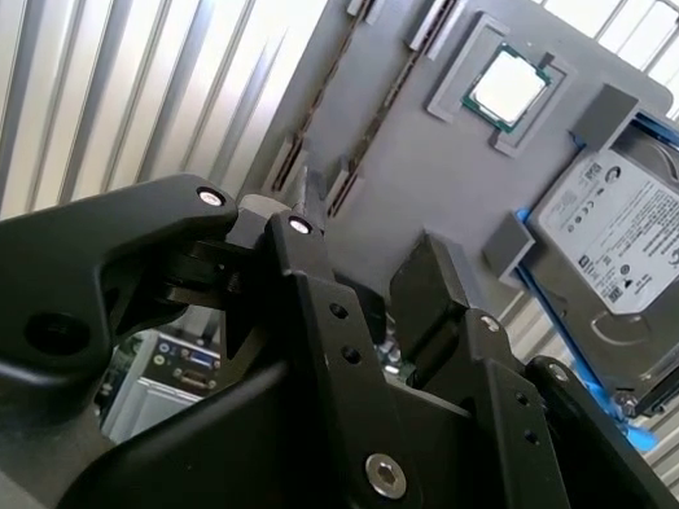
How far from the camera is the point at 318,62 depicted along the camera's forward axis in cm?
28.4

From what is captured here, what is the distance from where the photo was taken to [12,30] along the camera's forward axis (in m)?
0.276

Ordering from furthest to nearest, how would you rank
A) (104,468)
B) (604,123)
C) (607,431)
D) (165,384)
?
(165,384)
(604,123)
(607,431)
(104,468)

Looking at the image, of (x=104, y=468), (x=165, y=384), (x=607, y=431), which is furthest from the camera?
(x=165, y=384)

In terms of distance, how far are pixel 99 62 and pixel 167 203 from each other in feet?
0.774

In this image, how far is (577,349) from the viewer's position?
254 millimetres

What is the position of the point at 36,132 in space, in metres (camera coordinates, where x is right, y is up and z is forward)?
(-0.181, 0.073, 0.305)

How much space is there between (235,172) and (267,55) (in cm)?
7.4

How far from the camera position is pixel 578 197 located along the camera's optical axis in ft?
0.947

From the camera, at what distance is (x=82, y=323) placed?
0.064 m

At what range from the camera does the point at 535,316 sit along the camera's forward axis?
0.382 metres

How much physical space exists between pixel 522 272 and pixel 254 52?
203 mm

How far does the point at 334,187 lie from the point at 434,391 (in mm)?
196

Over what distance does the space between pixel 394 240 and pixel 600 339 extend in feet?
0.464

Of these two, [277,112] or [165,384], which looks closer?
[277,112]

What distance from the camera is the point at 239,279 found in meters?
0.110

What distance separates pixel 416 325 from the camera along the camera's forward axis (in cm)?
13.2

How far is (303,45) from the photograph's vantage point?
280 mm

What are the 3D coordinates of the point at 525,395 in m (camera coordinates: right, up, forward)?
(0.035, -0.026, 0.095)

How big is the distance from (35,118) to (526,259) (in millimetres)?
306

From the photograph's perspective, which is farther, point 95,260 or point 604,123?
point 604,123

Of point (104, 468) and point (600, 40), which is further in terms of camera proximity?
point (600, 40)

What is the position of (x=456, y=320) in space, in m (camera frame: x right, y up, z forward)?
(0.028, -0.016, 0.123)
